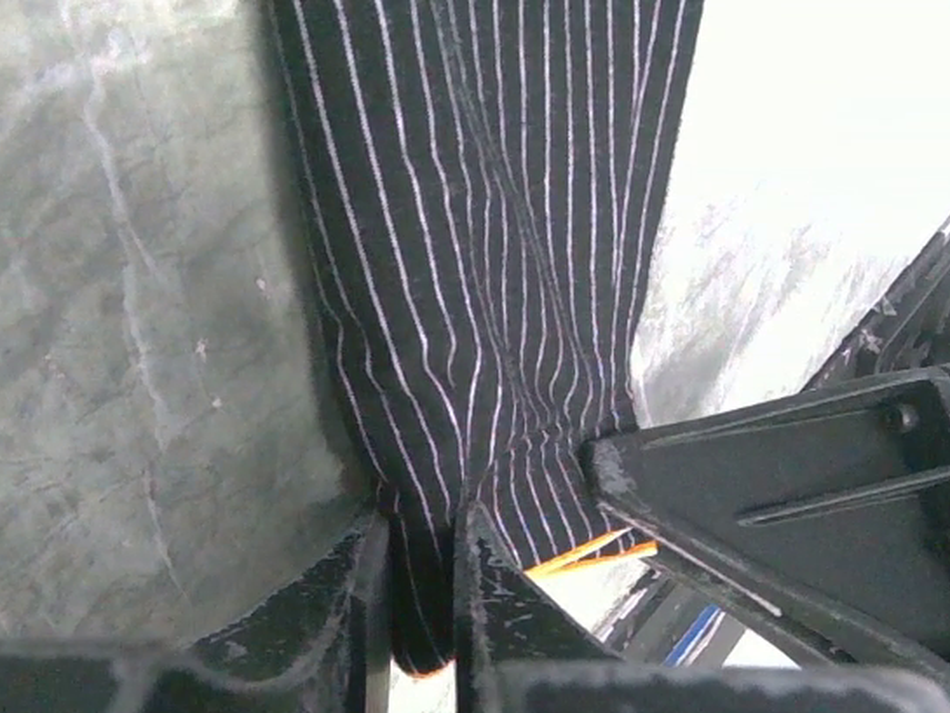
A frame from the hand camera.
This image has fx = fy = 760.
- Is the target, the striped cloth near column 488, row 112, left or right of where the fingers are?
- right
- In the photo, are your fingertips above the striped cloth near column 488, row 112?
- no
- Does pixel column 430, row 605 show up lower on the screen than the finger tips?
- yes
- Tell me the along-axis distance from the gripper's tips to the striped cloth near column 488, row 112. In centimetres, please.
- 4.6 cm
